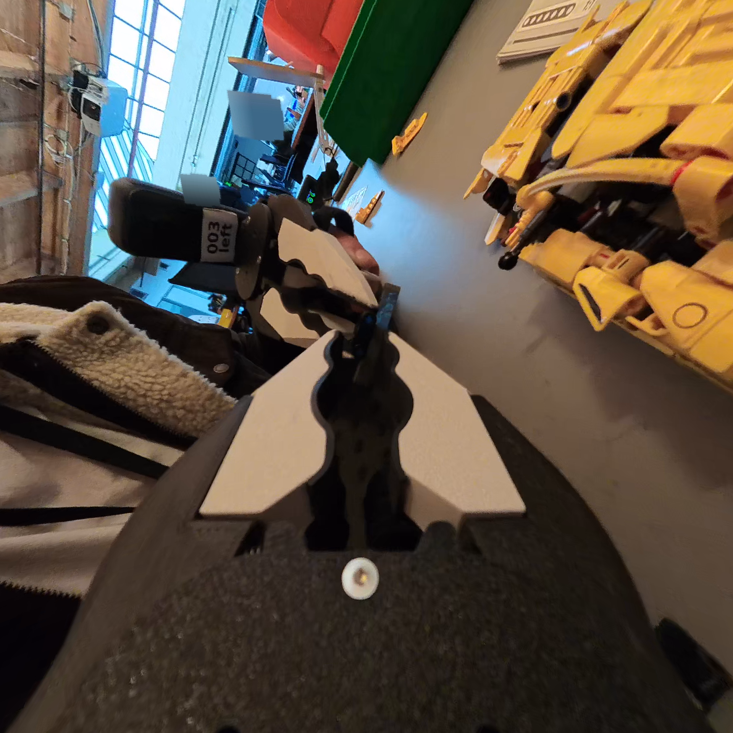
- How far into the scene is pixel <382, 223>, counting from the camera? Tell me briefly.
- Roughly 40 cm from the viewpoint.
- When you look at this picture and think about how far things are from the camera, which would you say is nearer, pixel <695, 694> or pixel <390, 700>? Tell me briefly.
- The nearer one is pixel <390, 700>.
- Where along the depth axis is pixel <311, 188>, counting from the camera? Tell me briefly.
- Estimated at 81 cm.
